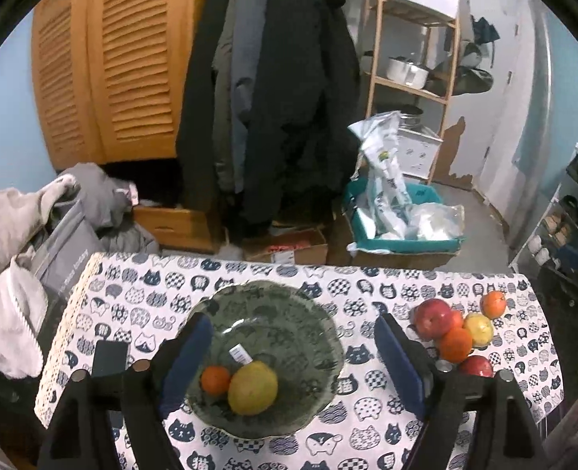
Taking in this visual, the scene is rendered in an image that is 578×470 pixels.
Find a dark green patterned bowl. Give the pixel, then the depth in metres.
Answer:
(293, 311), 0.394 metres

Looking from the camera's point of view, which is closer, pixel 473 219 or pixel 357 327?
pixel 357 327

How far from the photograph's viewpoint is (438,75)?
64.0 centimetres

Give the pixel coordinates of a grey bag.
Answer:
(35, 235)

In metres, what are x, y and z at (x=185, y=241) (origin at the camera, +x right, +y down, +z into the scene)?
(-0.407, 0.022, 0.903)

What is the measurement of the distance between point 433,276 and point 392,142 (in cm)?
39.5

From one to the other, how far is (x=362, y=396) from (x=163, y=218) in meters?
0.855

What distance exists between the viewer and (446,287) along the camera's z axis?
44.0cm

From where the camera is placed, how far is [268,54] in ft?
1.394

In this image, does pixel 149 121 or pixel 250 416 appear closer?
pixel 250 416

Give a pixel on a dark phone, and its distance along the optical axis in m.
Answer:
(109,358), 0.294 m

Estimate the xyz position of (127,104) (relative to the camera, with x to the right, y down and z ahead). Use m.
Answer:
(-0.490, -0.406, 0.544)

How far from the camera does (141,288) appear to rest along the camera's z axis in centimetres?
40.8

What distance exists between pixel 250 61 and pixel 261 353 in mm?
577

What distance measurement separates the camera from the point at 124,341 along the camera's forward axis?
0.332 metres

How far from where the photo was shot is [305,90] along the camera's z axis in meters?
0.480

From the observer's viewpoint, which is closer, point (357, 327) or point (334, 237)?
point (357, 327)

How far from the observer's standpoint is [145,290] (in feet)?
1.333

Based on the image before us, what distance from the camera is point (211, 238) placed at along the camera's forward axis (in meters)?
0.893

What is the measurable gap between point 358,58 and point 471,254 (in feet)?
3.764

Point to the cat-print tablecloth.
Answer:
[142, 299]

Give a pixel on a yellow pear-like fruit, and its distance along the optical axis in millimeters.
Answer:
[252, 387], 260 millimeters
